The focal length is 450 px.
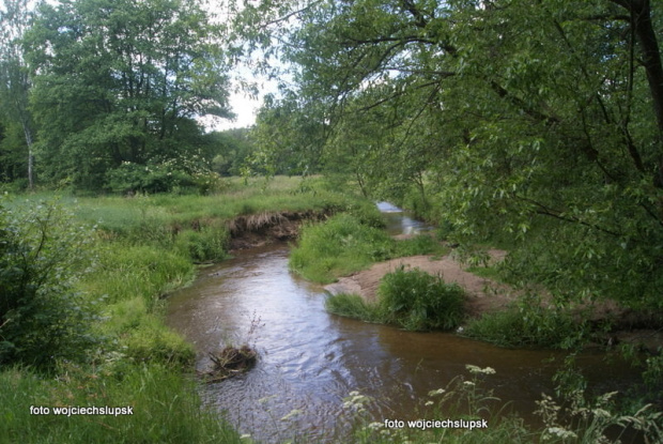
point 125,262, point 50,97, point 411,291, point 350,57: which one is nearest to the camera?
point 350,57

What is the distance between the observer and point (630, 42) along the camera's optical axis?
5.17 m

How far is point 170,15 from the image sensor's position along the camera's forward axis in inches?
961

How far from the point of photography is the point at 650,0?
218 inches

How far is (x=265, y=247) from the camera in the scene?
17219 millimetres

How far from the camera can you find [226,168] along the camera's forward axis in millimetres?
41750

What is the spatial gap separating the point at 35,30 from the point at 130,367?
2393cm

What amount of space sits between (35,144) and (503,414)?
27.9 metres

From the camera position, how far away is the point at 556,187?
5023mm

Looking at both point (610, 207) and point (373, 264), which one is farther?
point (373, 264)

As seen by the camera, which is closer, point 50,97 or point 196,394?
point 196,394

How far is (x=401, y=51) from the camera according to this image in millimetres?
7832

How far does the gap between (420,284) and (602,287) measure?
14.7 ft

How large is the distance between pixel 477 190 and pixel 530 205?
0.65m

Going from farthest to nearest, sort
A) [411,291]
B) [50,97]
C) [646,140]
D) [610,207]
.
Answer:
1. [50,97]
2. [411,291]
3. [646,140]
4. [610,207]

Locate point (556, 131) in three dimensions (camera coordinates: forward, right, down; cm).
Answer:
(469, 236, -95)

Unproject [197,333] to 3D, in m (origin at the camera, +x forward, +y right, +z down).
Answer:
(8.23, -2.47, 2.05)

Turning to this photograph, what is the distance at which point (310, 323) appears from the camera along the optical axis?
8.82 m

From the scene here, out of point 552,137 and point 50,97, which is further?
point 50,97

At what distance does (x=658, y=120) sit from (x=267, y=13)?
17.5 feet

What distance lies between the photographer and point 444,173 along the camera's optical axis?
7.74m

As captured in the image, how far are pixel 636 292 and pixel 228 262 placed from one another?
39.0ft

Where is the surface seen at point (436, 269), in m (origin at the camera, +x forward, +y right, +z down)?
(10.47, 2.47, 1.10)
